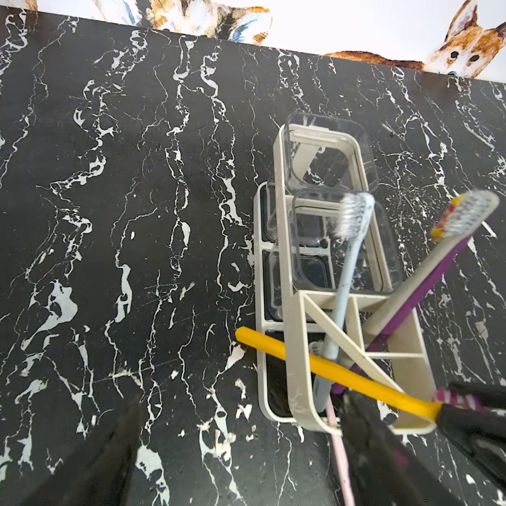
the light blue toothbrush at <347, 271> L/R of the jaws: Right.
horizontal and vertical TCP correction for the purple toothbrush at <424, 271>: Right by 10.8 cm; up by 0.0 cm.
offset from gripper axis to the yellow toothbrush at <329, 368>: Right by 4.9 cm; down by 4.3 cm.
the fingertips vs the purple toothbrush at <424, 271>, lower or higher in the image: Lower.
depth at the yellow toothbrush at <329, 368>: 16.2 cm.
